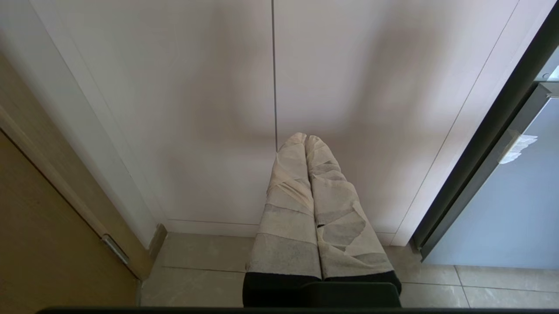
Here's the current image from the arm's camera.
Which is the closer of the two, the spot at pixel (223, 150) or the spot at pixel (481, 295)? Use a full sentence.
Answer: For the spot at pixel (223, 150) versus the spot at pixel (481, 295), closer to the camera is the spot at pixel (223, 150).
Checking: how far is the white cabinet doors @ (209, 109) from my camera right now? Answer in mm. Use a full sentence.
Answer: Seen from the camera, the white cabinet doors @ (209, 109) lies at a depth of 739 mm.
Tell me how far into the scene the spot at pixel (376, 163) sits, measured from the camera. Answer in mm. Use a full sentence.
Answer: Measured from the camera, the spot at pixel (376, 163) is 838 mm away.
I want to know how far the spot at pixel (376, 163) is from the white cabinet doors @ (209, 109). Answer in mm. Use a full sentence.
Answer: From the spot at pixel (376, 163) to the white cabinet doors @ (209, 109) it is 491 mm.
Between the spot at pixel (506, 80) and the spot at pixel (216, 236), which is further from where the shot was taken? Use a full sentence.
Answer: In this photo, of the spot at pixel (216, 236) and the spot at pixel (506, 80), the more distant one is the spot at pixel (216, 236).
